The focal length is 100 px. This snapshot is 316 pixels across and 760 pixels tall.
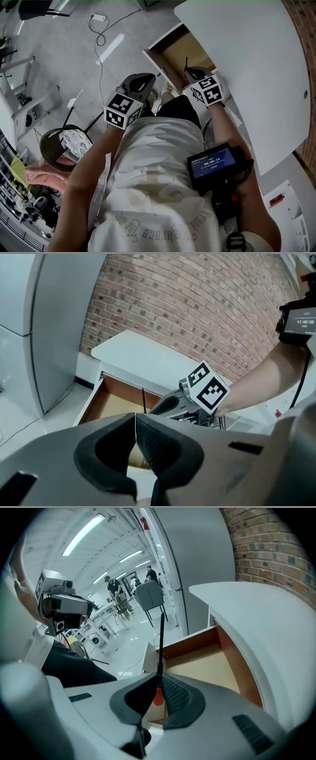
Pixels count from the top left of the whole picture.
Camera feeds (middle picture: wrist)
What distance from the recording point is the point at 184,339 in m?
0.866

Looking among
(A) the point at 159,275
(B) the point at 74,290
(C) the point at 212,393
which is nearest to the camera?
(C) the point at 212,393

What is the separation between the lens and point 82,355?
2.663 ft

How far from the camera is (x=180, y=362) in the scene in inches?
26.97

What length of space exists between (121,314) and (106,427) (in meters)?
0.860

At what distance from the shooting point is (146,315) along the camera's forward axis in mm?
719

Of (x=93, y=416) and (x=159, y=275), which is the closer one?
(x=93, y=416)

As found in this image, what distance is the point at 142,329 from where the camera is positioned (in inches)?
30.61

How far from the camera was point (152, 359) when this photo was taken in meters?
0.474

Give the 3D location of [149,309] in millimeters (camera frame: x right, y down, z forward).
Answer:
(-42, -543, 693)

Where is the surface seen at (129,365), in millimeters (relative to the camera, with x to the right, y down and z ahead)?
(-90, -44, 320)

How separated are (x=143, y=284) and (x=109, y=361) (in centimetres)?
71.8

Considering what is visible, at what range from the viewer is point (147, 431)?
8.9 centimetres

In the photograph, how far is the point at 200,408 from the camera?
0.216 meters

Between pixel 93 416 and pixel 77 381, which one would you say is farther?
pixel 77 381

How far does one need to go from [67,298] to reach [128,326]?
0.495 metres

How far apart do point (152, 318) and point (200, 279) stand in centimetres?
52.1
